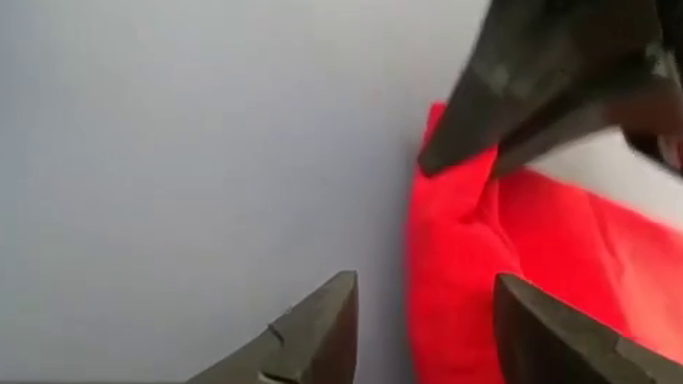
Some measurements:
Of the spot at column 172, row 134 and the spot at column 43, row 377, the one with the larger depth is the spot at column 172, row 134.
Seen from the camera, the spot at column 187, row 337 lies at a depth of 0.101 metres.
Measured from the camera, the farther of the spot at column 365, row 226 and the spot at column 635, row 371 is the spot at column 365, row 226.
